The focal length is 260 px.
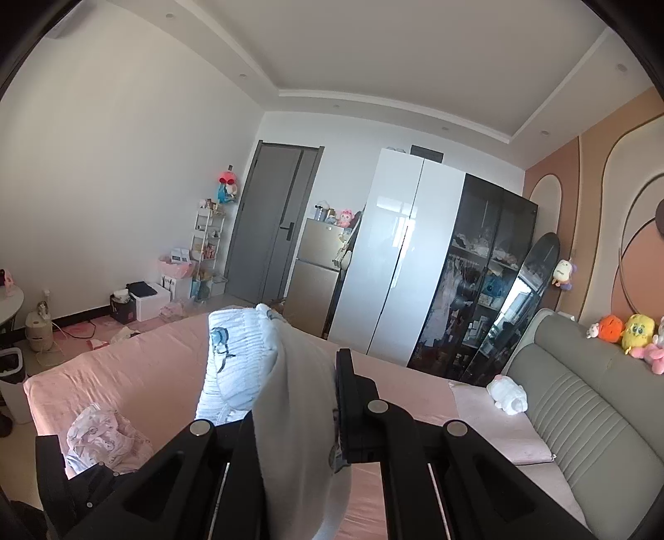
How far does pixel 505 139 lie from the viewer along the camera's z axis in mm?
1746

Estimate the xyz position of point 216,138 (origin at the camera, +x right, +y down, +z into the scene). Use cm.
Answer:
(-117.4, -153.0, 207.8)

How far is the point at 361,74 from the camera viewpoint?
1.674 meters

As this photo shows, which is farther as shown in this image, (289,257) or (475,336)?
(289,257)

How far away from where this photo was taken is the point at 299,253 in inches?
90.03

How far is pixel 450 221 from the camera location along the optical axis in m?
1.912

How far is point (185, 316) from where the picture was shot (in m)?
1.952

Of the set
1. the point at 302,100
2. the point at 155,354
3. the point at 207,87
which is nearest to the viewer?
the point at 155,354

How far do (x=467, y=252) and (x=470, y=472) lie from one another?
2233 mm

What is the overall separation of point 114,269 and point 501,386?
2752mm

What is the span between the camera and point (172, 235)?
2.018m

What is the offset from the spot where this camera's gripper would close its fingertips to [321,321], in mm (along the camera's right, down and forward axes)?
(-95, 264, 2184)

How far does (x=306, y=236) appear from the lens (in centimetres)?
225.3

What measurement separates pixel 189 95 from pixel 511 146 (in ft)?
9.943

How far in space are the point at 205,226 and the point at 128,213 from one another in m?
0.897

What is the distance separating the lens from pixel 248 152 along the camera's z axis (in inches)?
103.25

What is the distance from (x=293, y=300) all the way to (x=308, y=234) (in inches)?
24.89

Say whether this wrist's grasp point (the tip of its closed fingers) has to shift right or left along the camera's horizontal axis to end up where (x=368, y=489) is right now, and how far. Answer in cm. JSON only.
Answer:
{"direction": "right", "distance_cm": 10.0}

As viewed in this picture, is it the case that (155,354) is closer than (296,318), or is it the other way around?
(155,354)

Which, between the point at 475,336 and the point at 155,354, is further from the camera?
the point at 475,336

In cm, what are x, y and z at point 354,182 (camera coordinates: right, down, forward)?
(22.7, -107.2, 242.8)

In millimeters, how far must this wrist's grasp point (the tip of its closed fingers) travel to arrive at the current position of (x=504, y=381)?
1379

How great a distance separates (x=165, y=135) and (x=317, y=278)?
189.0 centimetres

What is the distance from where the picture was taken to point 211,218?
233.4cm

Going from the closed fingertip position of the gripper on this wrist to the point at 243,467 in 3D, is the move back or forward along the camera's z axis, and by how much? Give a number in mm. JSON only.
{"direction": "back", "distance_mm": 75}

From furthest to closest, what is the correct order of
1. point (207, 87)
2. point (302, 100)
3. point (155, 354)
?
point (302, 100) > point (207, 87) > point (155, 354)

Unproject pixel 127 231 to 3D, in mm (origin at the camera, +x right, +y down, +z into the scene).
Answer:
(-1638, -459, 1516)
